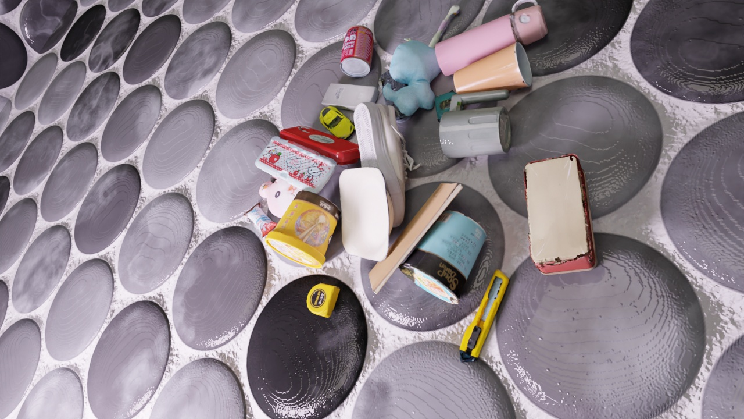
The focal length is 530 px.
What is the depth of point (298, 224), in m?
0.955
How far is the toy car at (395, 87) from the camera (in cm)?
107.6
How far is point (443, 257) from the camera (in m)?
0.790
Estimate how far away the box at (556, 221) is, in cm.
78.9
